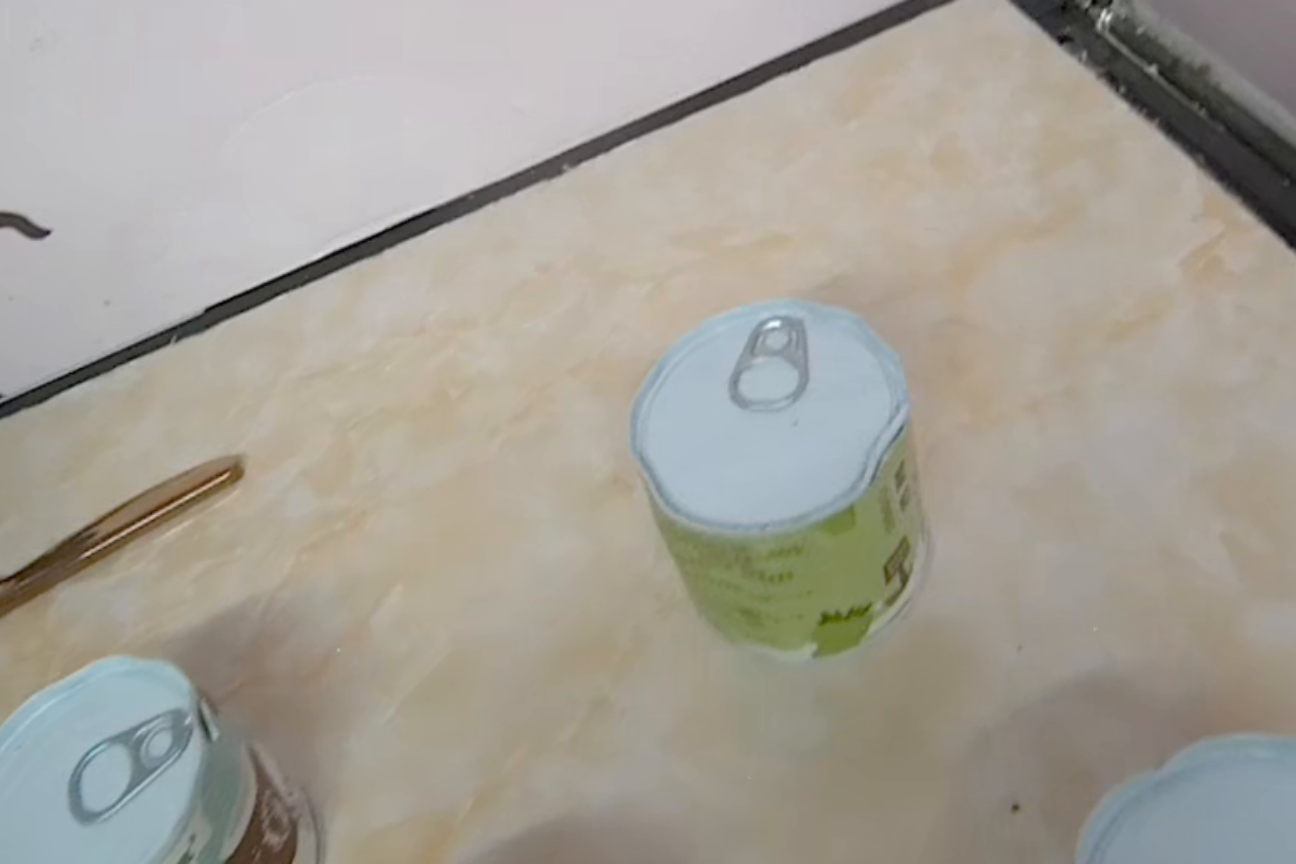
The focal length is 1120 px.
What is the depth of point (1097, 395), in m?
0.34
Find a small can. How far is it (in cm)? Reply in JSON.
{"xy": [776, 453], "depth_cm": 28.7}
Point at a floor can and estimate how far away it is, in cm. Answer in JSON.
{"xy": [129, 851], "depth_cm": 26.6}
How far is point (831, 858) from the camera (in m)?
0.28
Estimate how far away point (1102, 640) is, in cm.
29.3
